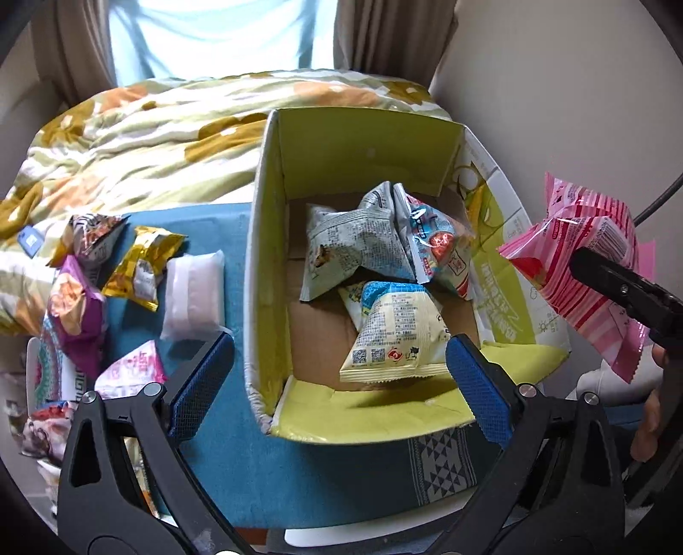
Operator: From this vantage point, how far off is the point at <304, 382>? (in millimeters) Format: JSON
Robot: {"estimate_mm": 238}
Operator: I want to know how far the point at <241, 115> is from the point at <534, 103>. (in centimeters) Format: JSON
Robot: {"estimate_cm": 94.9}
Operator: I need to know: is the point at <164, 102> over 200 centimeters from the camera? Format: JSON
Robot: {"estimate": false}
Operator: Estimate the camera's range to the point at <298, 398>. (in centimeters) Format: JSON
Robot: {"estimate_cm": 18.9}
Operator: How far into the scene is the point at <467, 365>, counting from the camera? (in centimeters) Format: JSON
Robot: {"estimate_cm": 8.9}
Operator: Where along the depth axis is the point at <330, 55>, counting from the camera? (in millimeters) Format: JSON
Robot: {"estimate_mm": 1033}
